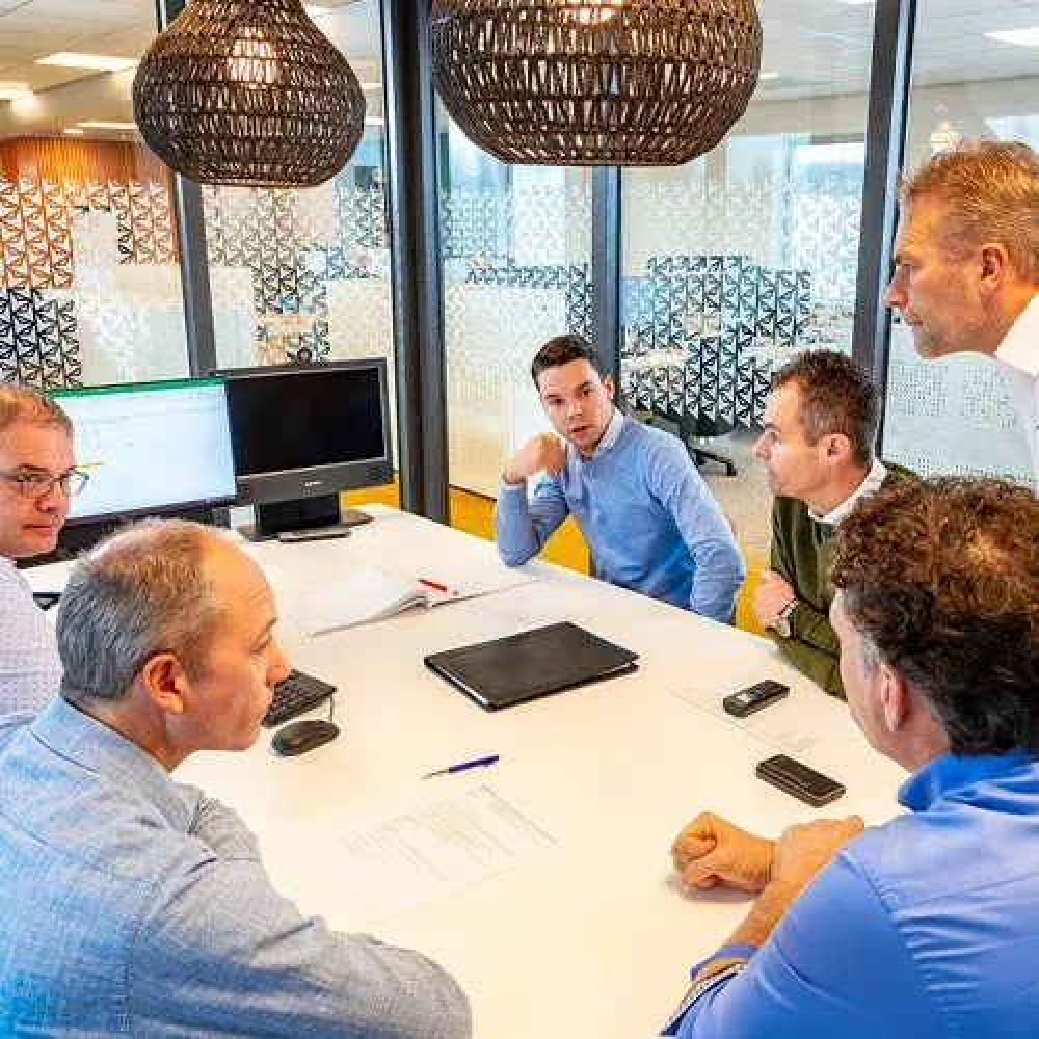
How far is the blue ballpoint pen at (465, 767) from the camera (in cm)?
163.7
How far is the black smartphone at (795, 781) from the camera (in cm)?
154.4
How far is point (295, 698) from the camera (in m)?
1.868
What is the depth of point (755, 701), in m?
1.828
